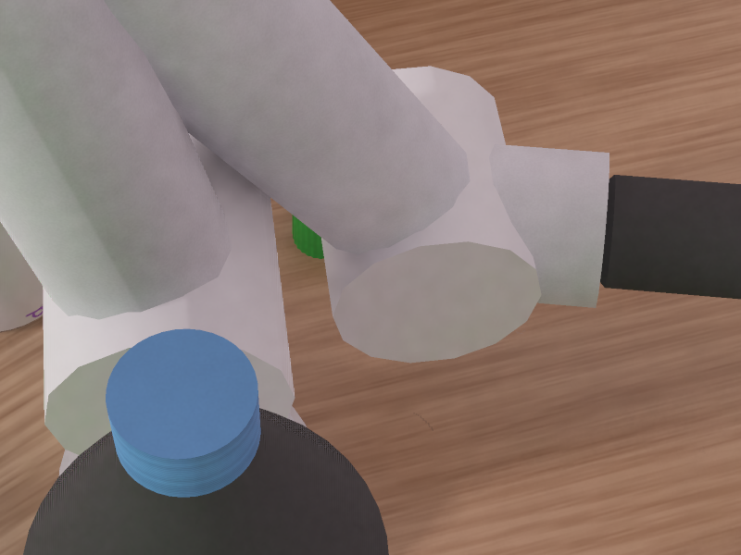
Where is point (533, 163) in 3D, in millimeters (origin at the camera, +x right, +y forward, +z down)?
(61, 563, -43)

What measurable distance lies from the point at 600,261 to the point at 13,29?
0.265m

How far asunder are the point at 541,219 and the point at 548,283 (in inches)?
1.00

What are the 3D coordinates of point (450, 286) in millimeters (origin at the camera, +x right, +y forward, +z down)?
(29, 554, 3)

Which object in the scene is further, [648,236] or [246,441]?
[648,236]

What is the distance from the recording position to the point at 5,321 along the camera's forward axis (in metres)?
0.664

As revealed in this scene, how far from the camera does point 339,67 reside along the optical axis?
1.494ft

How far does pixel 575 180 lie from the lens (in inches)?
21.94

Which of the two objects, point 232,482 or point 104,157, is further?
point 104,157

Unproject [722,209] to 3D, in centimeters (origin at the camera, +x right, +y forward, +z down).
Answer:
(13.0, 55.7, -2.5)

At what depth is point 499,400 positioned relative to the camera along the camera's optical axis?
66.2 cm

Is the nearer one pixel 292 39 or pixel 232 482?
pixel 232 482

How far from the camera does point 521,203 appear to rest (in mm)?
555

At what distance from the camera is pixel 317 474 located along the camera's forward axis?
34.2cm

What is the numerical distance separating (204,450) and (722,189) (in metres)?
0.325

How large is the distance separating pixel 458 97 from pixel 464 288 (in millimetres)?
76

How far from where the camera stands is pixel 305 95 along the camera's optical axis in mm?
446

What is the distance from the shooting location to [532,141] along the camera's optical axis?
0.749 meters

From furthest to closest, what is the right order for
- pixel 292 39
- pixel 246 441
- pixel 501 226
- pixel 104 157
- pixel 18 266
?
1. pixel 18 266
2. pixel 501 226
3. pixel 292 39
4. pixel 104 157
5. pixel 246 441

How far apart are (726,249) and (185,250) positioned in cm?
21.4

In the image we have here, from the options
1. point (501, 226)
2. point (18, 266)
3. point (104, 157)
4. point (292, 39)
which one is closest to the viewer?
point (104, 157)

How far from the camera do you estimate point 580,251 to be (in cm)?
55.3
